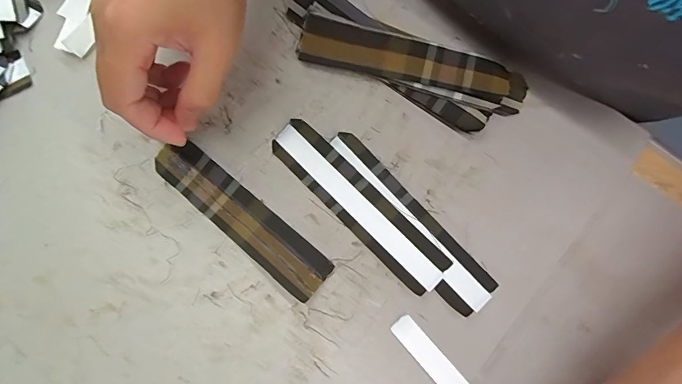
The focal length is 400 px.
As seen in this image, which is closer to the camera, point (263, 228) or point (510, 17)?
point (510, 17)

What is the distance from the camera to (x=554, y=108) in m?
0.277

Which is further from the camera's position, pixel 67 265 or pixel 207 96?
pixel 67 265

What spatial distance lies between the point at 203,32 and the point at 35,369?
234mm

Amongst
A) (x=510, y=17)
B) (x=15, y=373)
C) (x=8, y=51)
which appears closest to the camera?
(x=510, y=17)

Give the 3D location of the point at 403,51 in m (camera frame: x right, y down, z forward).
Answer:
(0.042, -0.095, 0.274)

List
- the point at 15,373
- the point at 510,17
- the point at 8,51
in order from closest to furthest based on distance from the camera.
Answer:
the point at 510,17
the point at 15,373
the point at 8,51

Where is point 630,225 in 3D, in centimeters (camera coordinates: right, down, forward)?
(18.9, 2.2, 26.3)

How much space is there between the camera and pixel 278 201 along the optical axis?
27.3 cm

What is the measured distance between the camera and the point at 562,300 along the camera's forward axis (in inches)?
10.09

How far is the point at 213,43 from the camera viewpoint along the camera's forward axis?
0.226 m

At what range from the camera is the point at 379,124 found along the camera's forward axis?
280 millimetres

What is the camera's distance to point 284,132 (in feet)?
0.919

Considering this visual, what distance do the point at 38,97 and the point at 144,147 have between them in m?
0.086

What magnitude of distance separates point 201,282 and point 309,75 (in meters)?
0.159

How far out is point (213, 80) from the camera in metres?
0.236

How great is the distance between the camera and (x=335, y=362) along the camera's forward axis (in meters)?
0.253

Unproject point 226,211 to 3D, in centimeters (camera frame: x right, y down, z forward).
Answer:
(-7.7, 1.3, 27.2)

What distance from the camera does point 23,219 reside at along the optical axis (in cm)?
27.1

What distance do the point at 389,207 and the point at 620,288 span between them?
0.508 ft

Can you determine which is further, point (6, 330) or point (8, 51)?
point (8, 51)

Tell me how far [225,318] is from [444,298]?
14.1cm

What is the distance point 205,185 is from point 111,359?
12.4 centimetres
